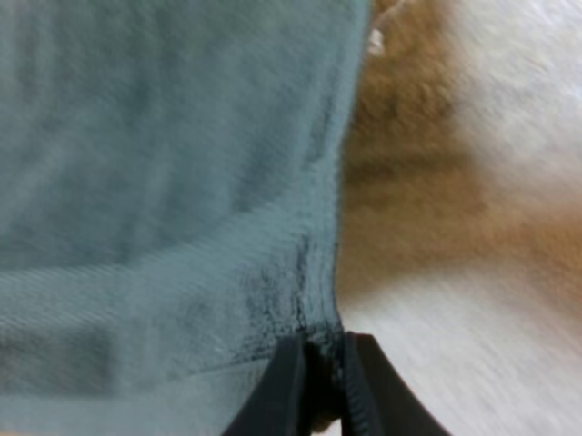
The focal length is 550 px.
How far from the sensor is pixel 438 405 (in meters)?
0.23

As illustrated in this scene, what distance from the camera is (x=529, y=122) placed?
0.20m

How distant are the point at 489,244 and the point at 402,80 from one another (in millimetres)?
74

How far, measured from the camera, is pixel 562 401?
0.691 feet

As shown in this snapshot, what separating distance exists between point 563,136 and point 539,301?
61 millimetres

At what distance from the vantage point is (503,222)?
0.21 m

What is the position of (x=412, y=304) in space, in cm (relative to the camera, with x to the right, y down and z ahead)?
(4.8, 3.3, 23.3)

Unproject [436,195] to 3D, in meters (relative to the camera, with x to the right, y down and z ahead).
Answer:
(0.056, -0.012, 0.222)

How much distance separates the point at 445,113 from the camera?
0.710 feet

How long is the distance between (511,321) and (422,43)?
11.3 centimetres

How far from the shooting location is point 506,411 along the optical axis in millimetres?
221

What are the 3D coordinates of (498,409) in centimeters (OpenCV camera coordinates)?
(8.1, 7.3, 22.4)

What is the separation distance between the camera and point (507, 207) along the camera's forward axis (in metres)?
0.21

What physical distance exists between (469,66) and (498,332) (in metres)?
0.10

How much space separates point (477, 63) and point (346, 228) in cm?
8.4

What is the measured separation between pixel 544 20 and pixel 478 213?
72mm

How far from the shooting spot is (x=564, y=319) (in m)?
0.21

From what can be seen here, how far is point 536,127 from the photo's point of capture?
0.20 metres
